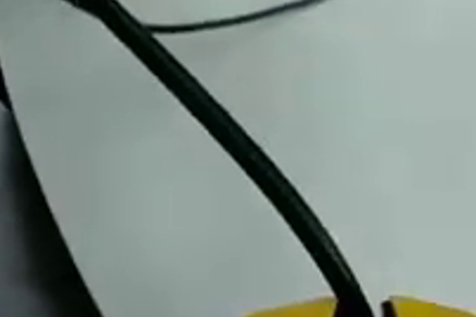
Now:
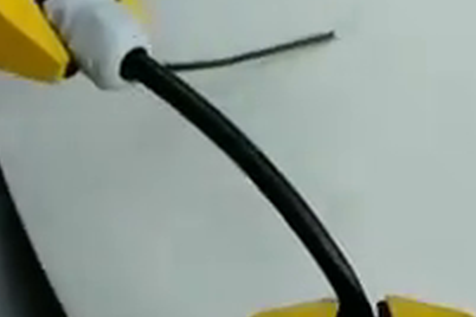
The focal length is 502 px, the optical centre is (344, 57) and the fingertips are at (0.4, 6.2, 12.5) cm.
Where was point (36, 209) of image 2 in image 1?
[53, 171]
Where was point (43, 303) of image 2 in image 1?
[62, 271]
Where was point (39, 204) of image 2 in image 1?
[57, 170]
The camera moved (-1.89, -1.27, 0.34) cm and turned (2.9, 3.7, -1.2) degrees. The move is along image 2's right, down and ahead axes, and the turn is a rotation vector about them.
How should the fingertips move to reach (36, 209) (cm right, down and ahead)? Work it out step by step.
In image 1: (53, 171)
Lens distortion: too large to triangulate
Estimated depth ≈ 27.4 cm
Right of the camera ≈ -20.2 cm
Down from the camera ≈ 10.0 cm
Offset = (right, down, depth) − fingertips = (-20.2, 10.0, 27.4) − (0.4, 6.2, 12.5) = (-20.6, 3.8, 14.9) cm
Would closing now pinch that exact spot? no
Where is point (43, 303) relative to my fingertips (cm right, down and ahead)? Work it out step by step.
In image 1: (62, 271)
Lens distortion: too large to triangulate
Estimated depth ≈ 23.3 cm
Right of the camera ≈ -17.9 cm
Down from the camera ≈ 14.7 cm
Offset = (right, down, depth) − fingertips = (-17.9, 14.7, 23.3) − (0.4, 6.2, 12.5) = (-18.3, 8.5, 10.8) cm
Would closing now pinch that exact spot? no
